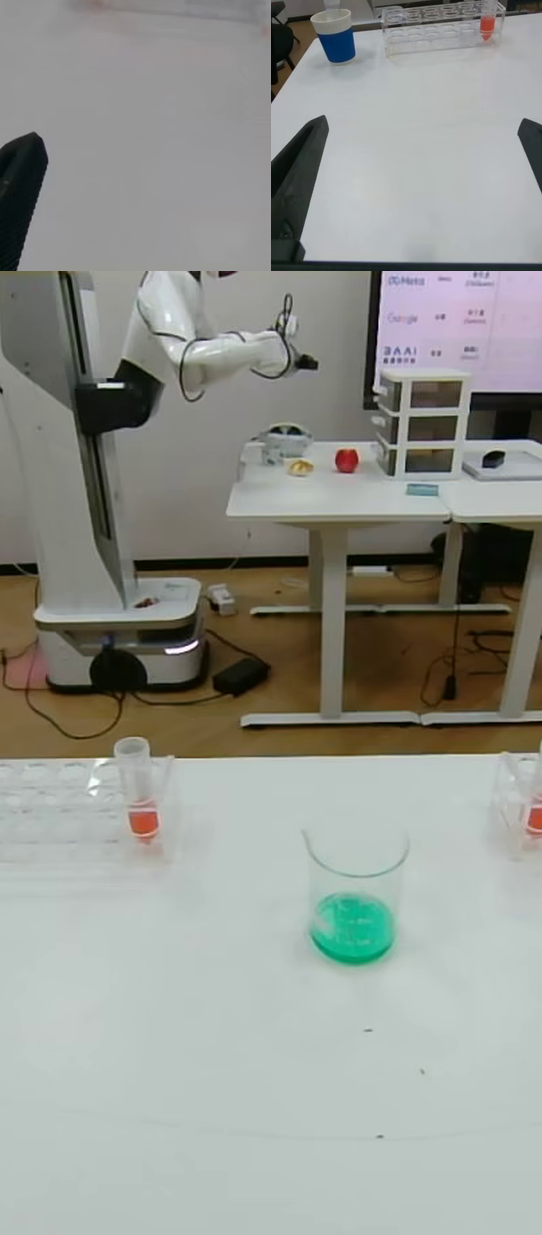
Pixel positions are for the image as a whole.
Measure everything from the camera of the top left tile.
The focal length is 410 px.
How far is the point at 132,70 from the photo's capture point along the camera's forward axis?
1.401ft

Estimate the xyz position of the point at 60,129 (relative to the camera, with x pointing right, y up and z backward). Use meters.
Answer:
(-0.062, 0.004, -0.352)

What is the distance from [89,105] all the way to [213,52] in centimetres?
16.4

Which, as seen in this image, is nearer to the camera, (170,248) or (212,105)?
(170,248)

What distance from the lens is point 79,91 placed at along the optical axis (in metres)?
0.40

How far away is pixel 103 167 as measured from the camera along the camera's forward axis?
1.050 feet

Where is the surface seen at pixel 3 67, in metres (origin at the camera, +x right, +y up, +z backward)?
(-0.129, 0.066, -0.424)

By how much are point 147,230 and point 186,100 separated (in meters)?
0.15

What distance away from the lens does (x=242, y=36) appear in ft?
1.61

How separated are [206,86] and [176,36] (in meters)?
0.10

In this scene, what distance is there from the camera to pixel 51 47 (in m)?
0.46

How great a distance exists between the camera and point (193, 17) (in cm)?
52.2

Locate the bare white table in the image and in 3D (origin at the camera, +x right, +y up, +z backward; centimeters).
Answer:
(190, 99), at (5.3, 3.4, -39.1)

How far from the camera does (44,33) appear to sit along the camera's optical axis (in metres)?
0.48

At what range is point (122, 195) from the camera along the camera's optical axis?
298 millimetres

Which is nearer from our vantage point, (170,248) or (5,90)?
(170,248)

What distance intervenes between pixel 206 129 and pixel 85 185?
4.64 inches
